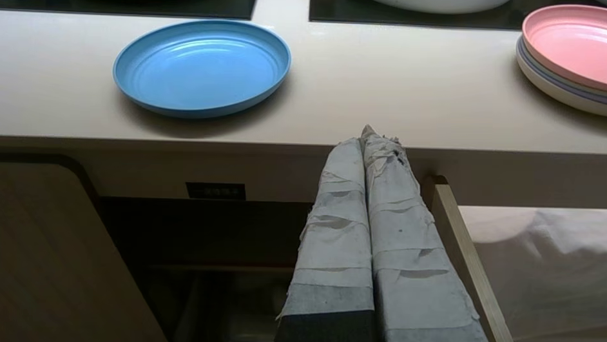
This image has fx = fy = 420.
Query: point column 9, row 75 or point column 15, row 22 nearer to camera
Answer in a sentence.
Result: The nearer one is point column 9, row 75.
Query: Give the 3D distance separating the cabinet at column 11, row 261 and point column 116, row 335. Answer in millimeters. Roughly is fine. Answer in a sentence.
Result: They're about 240 millimeters apart.
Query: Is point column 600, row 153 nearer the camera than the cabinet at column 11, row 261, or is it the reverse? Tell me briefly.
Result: Point column 600, row 153, it seems.
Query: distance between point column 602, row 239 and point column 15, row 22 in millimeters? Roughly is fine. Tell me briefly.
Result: Close to 981 millimeters.
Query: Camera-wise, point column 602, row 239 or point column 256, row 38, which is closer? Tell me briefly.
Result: Going with point column 256, row 38.
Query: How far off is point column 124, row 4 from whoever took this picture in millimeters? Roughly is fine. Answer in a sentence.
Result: The camera is 638 millimeters from point column 124, row 4.
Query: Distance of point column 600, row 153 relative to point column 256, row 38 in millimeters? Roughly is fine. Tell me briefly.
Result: About 421 millimeters apart.
